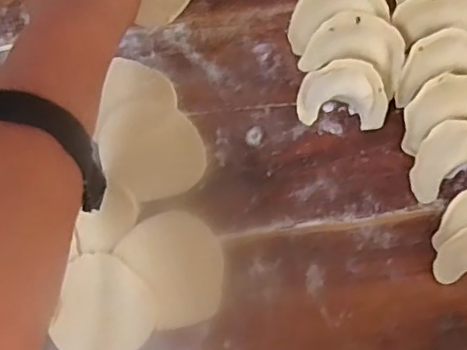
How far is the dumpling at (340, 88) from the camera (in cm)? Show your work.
Edge pixels: (296, 100), (388, 100)
True size: about 6.7 cm
Size in pixels = 388 - 296 = 92 px
Focal length: about 580 px
Depth = focal length * true size / size in pixels = 580 * 6.7 / 92 = 42.2 cm
